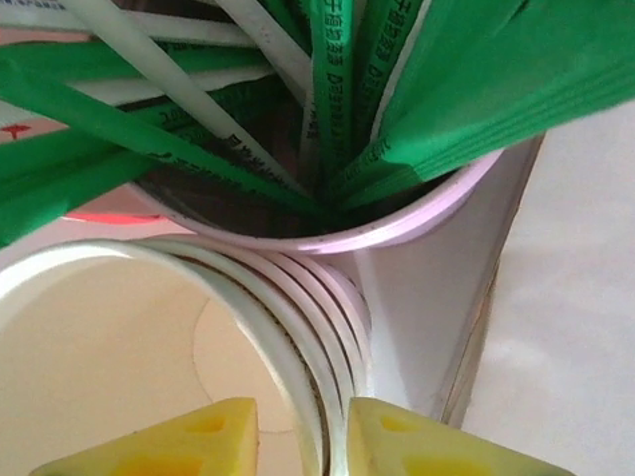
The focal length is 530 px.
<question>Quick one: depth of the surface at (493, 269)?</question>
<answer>approximately 8.8 in</answer>
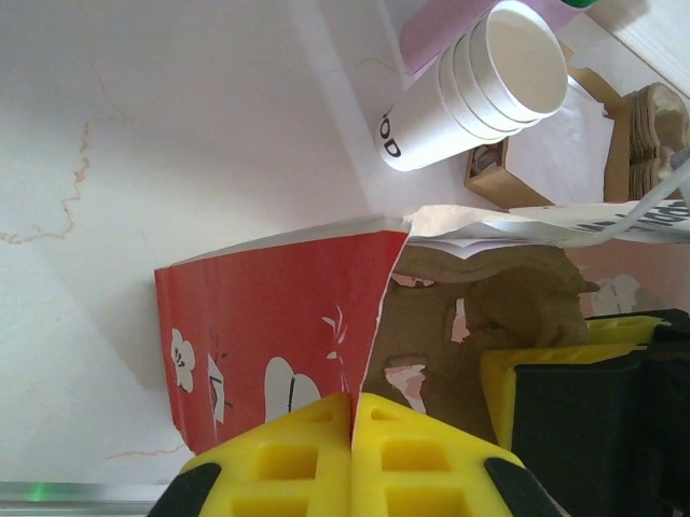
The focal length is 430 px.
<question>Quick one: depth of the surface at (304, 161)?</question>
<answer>approximately 14.9 in</answer>
